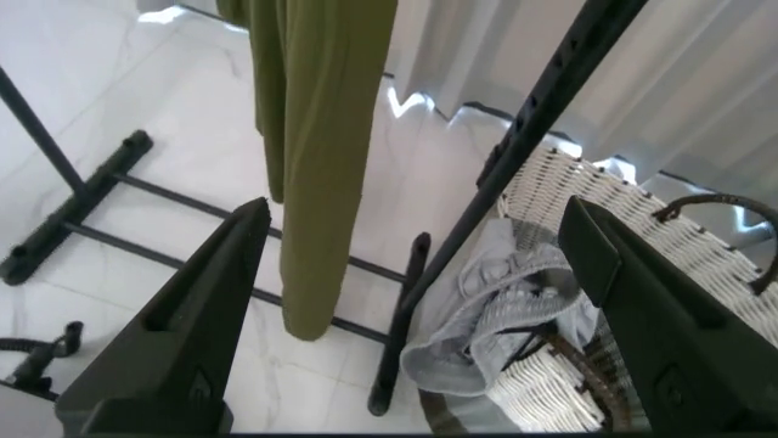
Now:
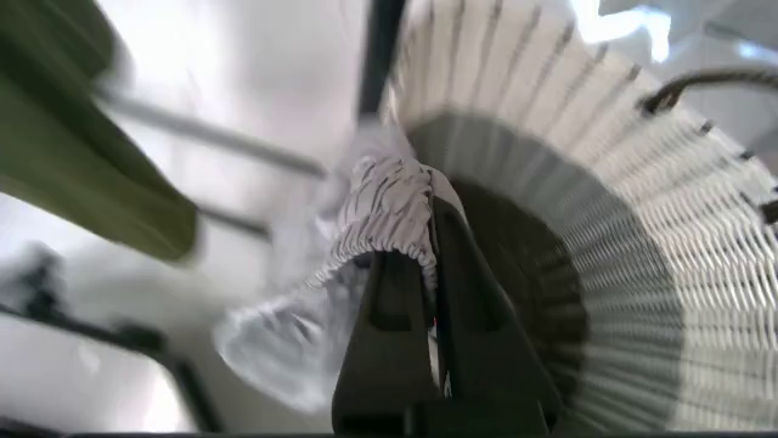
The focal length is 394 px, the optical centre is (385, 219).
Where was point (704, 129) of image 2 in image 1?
[700, 231]
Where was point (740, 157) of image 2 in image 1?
[728, 249]
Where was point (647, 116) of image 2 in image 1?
[660, 223]
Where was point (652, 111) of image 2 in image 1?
[664, 219]
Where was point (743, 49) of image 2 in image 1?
[687, 185]
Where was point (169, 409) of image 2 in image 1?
out of view
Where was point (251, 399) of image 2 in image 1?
out of view
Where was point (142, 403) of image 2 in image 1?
out of view
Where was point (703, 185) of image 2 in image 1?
[704, 272]
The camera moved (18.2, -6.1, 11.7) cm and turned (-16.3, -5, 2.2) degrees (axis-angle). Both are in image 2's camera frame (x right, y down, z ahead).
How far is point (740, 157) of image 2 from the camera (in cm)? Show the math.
Match in image 1: (728, 249)
Lens distortion: too large to triangulate
Depth by eye ≈ 34.8 cm
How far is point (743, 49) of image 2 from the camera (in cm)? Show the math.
Match in image 1: (687, 185)
Lens distortion: small
Corrected for the turn = (687, 185) rotated by (16.3, 5, -2.2) degrees = (769, 43)
Shift in x = 769 - 743 = 26 px
Pixels from centre = 769 - 385 = 384 px
Depth = (focal length * move right - pixels from centre * move ahead) / shift = (394 * 18.2 - 384 * 11.7) / 26 = (7170.8 - 4492.8) / 26 = 2678 / 26 = 103.0 cm
